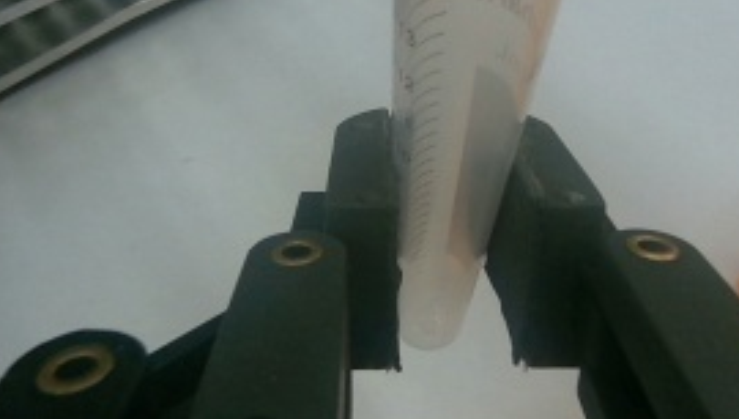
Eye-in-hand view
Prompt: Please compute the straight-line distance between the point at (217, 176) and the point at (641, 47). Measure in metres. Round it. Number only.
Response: 0.20

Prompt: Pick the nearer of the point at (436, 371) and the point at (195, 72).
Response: point at (436, 371)

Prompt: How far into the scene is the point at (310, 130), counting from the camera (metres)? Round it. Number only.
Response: 0.26

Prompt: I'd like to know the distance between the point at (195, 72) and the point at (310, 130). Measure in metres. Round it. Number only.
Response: 0.07

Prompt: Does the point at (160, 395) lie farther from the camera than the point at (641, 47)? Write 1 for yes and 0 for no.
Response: 0

